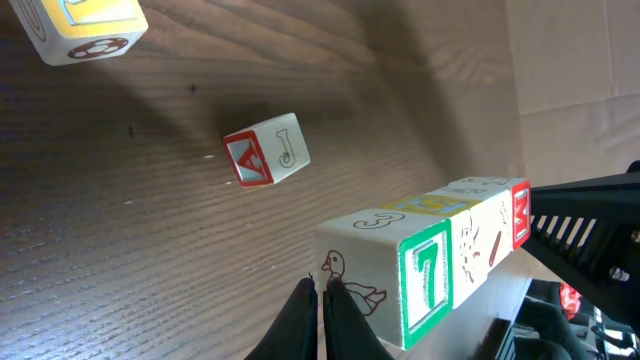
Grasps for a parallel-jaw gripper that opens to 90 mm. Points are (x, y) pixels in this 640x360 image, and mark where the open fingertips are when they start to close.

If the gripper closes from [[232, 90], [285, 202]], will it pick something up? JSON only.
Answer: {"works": true}

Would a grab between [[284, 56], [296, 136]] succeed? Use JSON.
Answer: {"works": false, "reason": "misses"}

